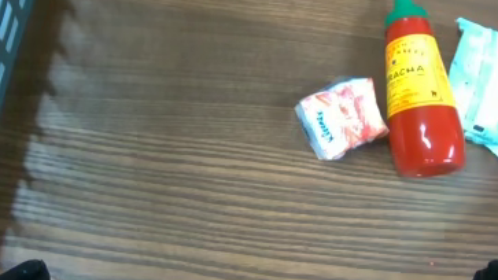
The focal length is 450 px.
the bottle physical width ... 2.0 inches
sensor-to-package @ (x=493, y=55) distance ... 16.4 inches
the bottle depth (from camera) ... 14.3 inches
